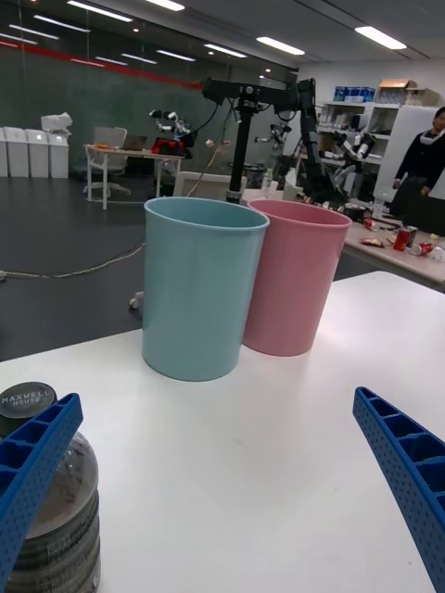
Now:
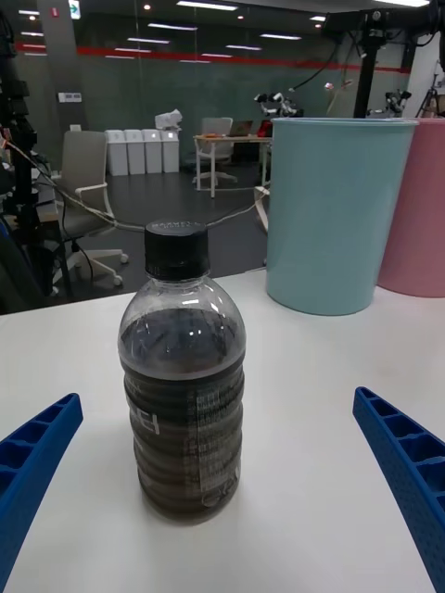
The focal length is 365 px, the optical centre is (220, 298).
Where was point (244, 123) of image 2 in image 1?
[138, 138]
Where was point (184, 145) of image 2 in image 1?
[75, 150]
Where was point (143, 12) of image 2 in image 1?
[28, 3]
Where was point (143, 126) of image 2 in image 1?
[27, 125]
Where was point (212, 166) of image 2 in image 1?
[104, 178]
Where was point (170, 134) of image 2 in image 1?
[58, 138]
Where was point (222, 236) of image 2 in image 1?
[113, 252]
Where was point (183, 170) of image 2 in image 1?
[72, 177]
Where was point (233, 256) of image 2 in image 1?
[124, 274]
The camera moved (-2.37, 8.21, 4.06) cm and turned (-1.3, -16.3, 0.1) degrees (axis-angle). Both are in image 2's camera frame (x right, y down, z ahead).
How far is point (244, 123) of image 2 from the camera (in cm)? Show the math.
In image 1: (138, 138)
Lens distortion: small
Without the rotation = (138, 138) rotated by (1.3, 16.3, -0.1) degrees = (243, 132)
Shift in y = 132 - 123 = 9 px, too small to triangulate
Depth ≈ 471.4 cm
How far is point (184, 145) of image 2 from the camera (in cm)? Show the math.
In image 1: (75, 150)
Lens distortion: small
Without the rotation = (75, 150) rotated by (1.3, 16.3, -0.1) degrees = (185, 151)
Shift in y = 151 - 145 = 6 px, too small to triangulate
Depth ≈ 657.6 cm
